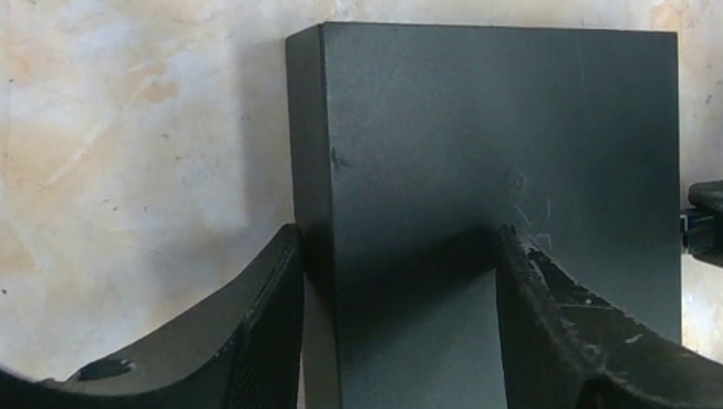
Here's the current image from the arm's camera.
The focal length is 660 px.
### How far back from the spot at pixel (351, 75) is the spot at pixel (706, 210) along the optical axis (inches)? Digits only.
2.6

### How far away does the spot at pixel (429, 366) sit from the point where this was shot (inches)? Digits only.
5.7

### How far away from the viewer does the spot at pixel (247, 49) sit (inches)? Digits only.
5.8

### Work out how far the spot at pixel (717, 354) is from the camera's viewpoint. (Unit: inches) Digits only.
8.6

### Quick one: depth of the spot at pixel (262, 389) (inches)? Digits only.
3.4

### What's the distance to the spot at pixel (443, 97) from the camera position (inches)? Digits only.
5.4

